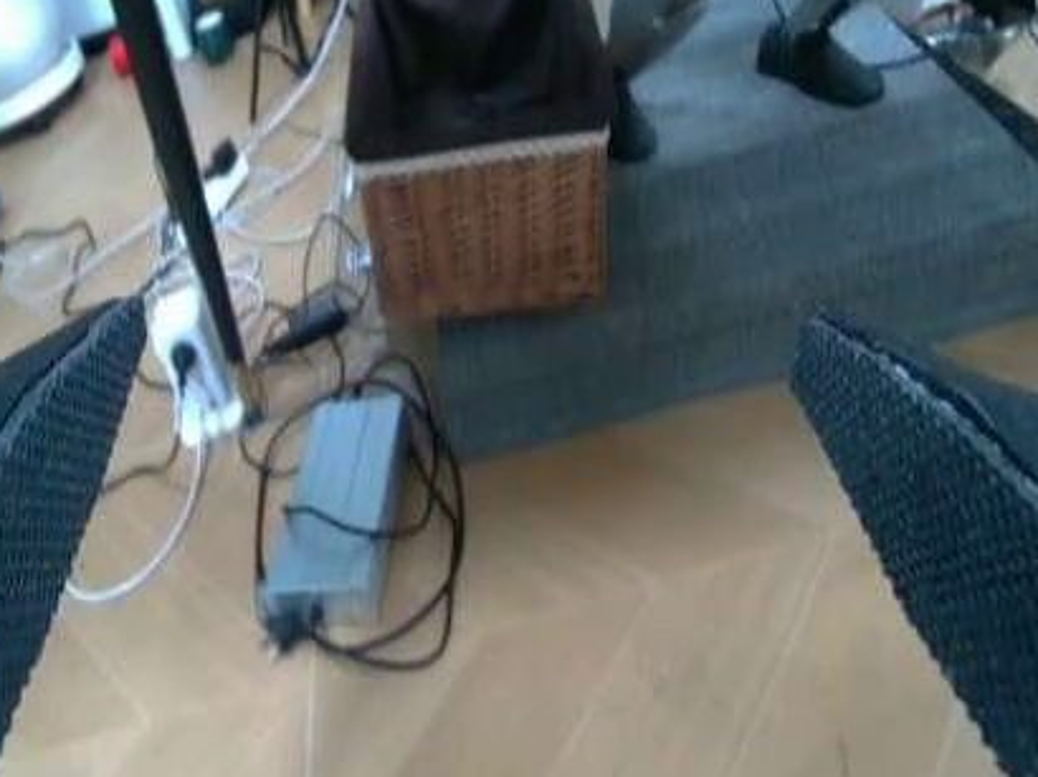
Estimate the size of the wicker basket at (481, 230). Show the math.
True span ≈ 30.3 cm
Opposite edges: (370, 243), (606, 217)
Span in the image = √((606 − 370)² + (243 − 217)²) = 237 px
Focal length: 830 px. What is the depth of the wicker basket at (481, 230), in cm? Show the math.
Distance = focal length × true span ÷ span in the image = 830 × 30.3 ÷ 237 = 106.1 cm
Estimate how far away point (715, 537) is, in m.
0.95
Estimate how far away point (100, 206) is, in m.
2.11
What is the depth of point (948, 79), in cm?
121.9
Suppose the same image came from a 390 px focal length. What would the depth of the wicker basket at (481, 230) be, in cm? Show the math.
Distance = focal length × true span ÷ span in the image = 390 × 30.3 ÷ 237 = 49.9 cm
